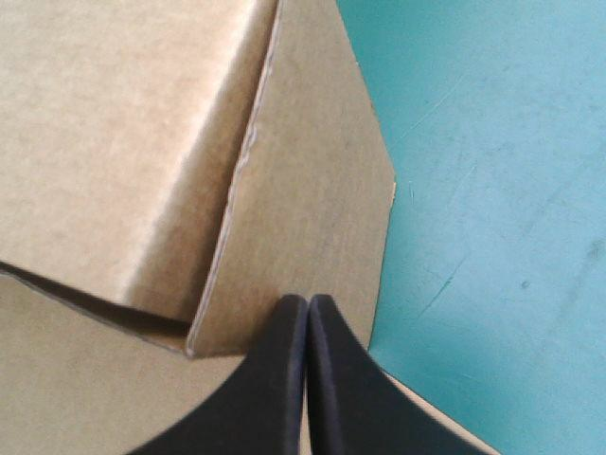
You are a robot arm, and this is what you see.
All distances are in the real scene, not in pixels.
Checking: how far is pixel column 53, row 202 from pixel column 96, row 211?
Answer:
roughly 0.4 inches
Measure how far pixel column 317, row 272 and pixel column 294, row 345 are from each other.
Answer:
roughly 2.3 inches
What's the camera depth reading for pixel column 227, row 346?
Answer:
roughly 4.1 inches
Range to pixel column 96, row 211?
Answer:
roughly 3.5 inches
Estimate depth: pixel column 294, row 345.
Answer:
roughly 3.6 inches
Pixel column 388, row 226 or pixel column 53, row 202: which one is nearer the camera?
Answer:
pixel column 53, row 202
